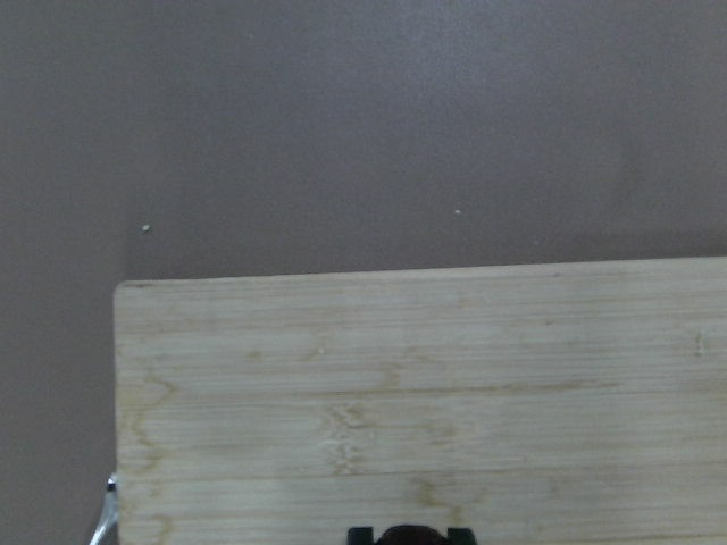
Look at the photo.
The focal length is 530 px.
> Is distance camera to the point at [52, 231] smaller than 100mm? Answer yes or no.
No.
> I'd like to know the distance between the point at [569, 329] and the point at [141, 254]. Give it in millimetres. Roughly is fine. Reply in plain English.
The point at [141, 254] lies at a distance from the point at [569, 329] of about 149mm.
> For this image, determine the depth of the point at [457, 47]. Give it in millimetres. Roughly is fine. Reply in plain English.
The point at [457, 47] lies at roughly 190mm from the camera.
> Find the distance between the point at [636, 241] and the camera. Give it in millimetres. Roughly is fine. Reply in plain English.
The picture puts the point at [636, 241] at a depth of 185mm.
> Camera distance of the point at [141, 254]? Give it in millimetres. Roughly is fine. Reply in plain English.
The estimated depth of the point at [141, 254] from the camera is 187mm.
> The point at [569, 329] is how far from the camera? Give it in millimetres. Roughly is fine. Reply in plain English.
The point at [569, 329] has a depth from the camera of 169mm.
> What distance is the point at [127, 34] from the camera at? Give it in millimetres. Roughly is fine. Reply in plain English.
In camera coordinates, the point at [127, 34] has a depth of 193mm.
